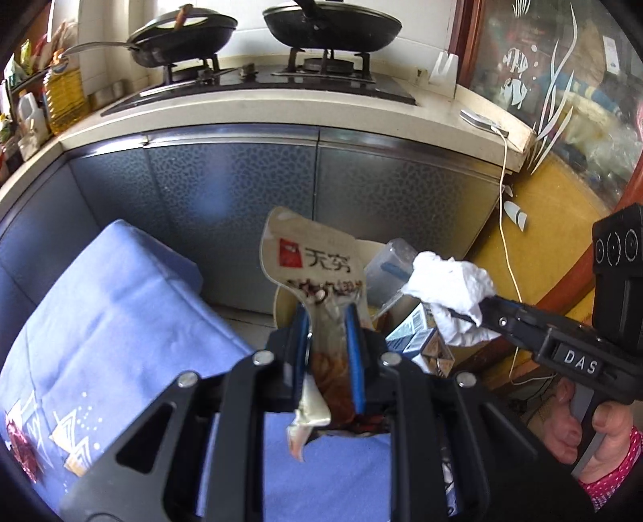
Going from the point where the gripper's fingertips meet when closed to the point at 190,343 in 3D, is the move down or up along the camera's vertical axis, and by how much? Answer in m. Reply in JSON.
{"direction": "down", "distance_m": 0.041}

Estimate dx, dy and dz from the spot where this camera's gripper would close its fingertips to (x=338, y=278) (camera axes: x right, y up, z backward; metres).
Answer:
(0.007, 0.022, -0.003)

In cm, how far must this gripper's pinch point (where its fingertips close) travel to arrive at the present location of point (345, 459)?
11.7

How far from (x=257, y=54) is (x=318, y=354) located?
3.109 feet

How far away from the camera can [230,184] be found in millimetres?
450

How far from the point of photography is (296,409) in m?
0.07

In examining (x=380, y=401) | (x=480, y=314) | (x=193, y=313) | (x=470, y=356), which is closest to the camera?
(x=380, y=401)

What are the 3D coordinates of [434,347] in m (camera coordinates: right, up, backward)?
(0.095, -0.081, -0.189)

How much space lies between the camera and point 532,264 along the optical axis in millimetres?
327

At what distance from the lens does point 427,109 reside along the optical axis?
0.35 metres

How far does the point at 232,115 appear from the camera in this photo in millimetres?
327

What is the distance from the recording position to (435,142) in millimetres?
329

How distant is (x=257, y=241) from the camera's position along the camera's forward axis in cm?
56.4

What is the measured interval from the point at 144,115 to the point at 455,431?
55.6cm

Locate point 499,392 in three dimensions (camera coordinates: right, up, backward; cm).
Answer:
(37.0, -29.2, -36.7)

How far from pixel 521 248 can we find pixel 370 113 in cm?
36.4

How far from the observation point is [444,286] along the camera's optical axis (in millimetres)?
119

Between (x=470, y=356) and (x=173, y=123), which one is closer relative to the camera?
(x=173, y=123)

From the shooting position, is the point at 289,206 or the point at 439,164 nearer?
the point at 439,164

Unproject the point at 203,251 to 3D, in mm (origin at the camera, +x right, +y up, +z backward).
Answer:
(-328, 9, -612)

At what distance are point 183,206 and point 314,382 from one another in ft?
1.79

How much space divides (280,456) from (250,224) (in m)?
0.47

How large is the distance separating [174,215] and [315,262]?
54.7 centimetres

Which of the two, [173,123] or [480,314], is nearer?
[480,314]

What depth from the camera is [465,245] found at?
0.50 metres

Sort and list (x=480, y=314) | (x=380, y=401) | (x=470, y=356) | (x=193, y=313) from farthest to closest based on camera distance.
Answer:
(x=470, y=356) → (x=193, y=313) → (x=480, y=314) → (x=380, y=401)

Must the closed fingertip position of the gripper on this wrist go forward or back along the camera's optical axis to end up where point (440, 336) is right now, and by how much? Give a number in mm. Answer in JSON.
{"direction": "forward", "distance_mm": 71}
